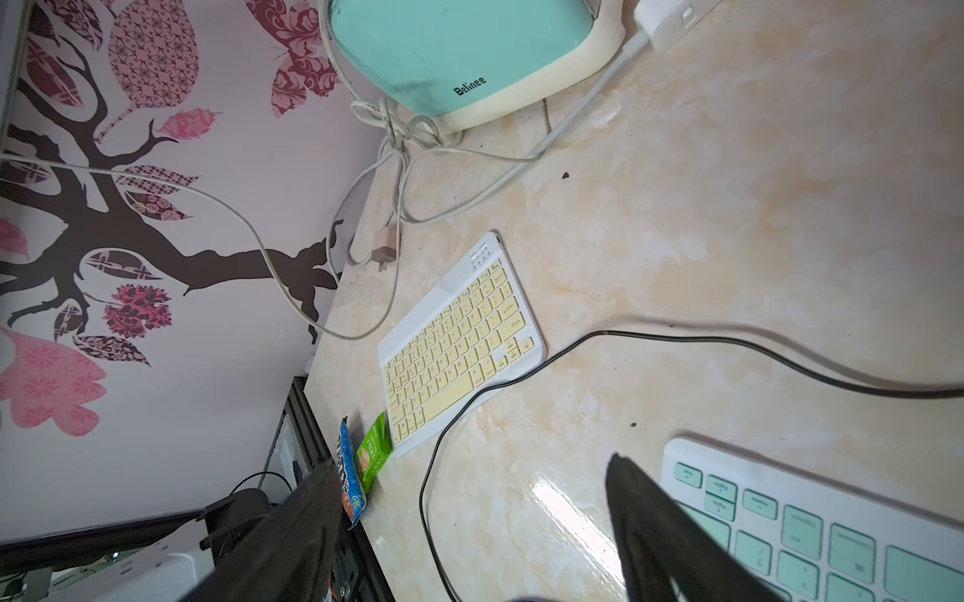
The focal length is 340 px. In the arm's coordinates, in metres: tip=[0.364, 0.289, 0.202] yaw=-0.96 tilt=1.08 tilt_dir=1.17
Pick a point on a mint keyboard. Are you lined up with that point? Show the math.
Mint keyboard: at (831, 546)
Where the gripper would land if lowered straight down: (671, 457)
Offset right in the picture ≈ 0.063 m
Offset up in the picture ≈ -0.034 m
Picture right, in the arm's axes = (cos(yaw), sin(yaw)) = (cos(-0.96), sin(-0.96)) = (0.574, -0.819)
Picture up, in the arm's axes = (-sin(yaw), cos(yaw)) = (0.819, 0.574)
Move = offset right * picture right + offset up * picture up = 0.063 * (0.574, -0.819) + (-0.034) * (0.819, 0.574) = (0.008, -0.071) m
Goal = tip + move = (0.364, 0.289) + (0.008, -0.071) = (0.372, 0.218) m
Length of the move = sqrt(0.008^2 + (-0.071)^2) = 0.071 m
Lined up (within 0.02 m)? 0.071 >= 0.02, so no
